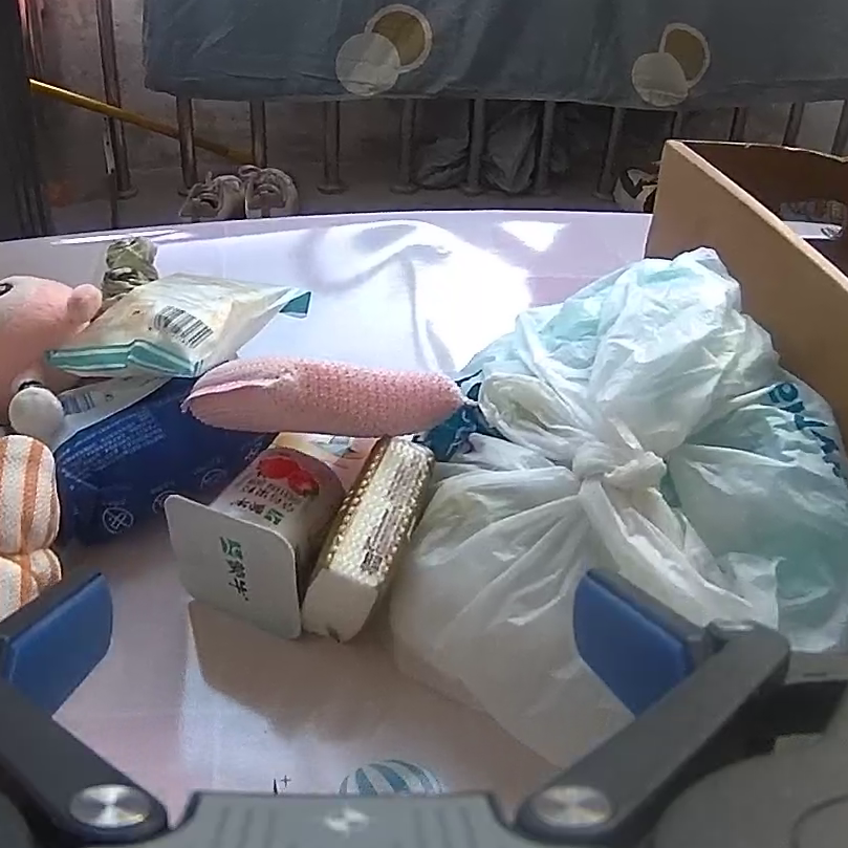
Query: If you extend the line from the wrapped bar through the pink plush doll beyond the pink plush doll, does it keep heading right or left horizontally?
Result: Left
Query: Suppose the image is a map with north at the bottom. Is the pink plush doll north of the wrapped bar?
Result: No
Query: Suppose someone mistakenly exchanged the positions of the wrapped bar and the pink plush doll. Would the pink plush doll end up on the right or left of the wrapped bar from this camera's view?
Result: Right
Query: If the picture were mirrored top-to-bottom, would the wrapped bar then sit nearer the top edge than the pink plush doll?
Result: Yes
